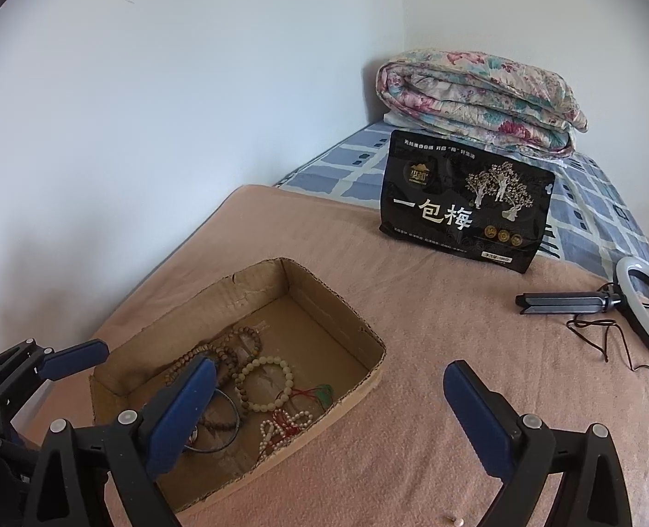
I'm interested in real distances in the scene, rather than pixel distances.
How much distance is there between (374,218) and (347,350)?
0.24 metres

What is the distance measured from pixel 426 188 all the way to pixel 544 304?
0.718 feet

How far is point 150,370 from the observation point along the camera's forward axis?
0.844ft

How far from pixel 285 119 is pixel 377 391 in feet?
1.94

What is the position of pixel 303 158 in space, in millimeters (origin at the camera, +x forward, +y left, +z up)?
(705, 55, 273)

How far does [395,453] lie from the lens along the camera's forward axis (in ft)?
0.66

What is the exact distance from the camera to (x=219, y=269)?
0.40m

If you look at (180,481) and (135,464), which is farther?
(180,481)

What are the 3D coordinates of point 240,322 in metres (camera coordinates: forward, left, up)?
(0.312, 0.097, -0.068)

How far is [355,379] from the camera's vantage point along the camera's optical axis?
0.839ft

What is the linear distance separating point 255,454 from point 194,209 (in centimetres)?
41.2

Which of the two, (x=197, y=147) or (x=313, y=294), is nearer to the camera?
(x=313, y=294)

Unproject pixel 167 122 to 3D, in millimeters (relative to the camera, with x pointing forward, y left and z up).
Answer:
(357, 246, 225)

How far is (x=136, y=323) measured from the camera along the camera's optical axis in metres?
0.33

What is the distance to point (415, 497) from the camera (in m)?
0.17

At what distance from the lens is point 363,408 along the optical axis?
237mm

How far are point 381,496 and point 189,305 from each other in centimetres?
25.8

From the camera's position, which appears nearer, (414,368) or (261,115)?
(414,368)

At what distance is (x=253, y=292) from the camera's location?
315 mm

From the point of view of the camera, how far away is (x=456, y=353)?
0.878ft

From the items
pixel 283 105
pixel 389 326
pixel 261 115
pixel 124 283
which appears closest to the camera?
pixel 389 326

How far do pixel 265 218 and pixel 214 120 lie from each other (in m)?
0.21

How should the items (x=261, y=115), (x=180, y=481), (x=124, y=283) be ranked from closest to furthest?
(x=180, y=481) < (x=124, y=283) < (x=261, y=115)
